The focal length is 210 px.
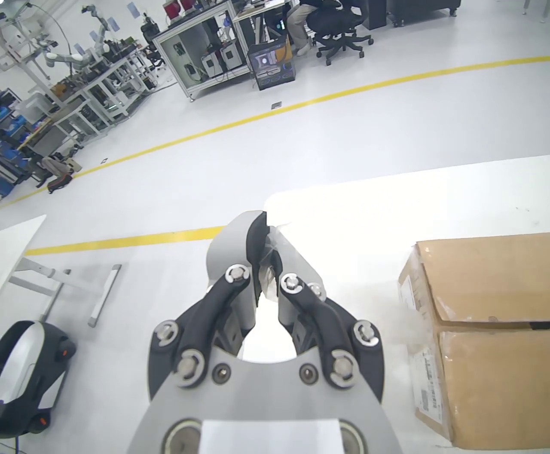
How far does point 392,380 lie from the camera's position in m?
0.34

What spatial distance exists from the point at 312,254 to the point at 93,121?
5248 mm

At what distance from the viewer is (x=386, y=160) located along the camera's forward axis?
139.2cm

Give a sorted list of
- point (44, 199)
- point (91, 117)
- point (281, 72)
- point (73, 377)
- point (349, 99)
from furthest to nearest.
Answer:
point (91, 117) > point (44, 199) > point (281, 72) > point (349, 99) > point (73, 377)

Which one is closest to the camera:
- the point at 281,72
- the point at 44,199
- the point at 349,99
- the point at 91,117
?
the point at 349,99

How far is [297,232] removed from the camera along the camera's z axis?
0.57 m

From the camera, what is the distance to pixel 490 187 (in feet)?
1.50

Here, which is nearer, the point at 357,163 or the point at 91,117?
the point at 357,163

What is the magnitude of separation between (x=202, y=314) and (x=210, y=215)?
1.63 meters

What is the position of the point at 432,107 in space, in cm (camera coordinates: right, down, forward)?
(131.2, -96.5, 152.7)

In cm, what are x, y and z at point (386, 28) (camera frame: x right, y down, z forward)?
(165.6, -279.9, 260.0)

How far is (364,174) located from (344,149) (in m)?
0.32

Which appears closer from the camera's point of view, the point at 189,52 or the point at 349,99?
the point at 349,99

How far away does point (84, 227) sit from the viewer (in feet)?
7.14

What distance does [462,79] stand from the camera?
1.60m

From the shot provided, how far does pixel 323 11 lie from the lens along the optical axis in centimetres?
227.7

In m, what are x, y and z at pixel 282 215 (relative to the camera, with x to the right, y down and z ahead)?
(0.047, -0.042, 0.621)

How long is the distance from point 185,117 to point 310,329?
11.427ft

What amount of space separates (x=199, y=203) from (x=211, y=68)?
228.4 cm

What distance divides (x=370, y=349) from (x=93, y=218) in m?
2.94

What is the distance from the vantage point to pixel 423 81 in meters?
1.74

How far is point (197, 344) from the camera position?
6.9 centimetres

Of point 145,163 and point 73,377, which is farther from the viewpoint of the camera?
point 145,163
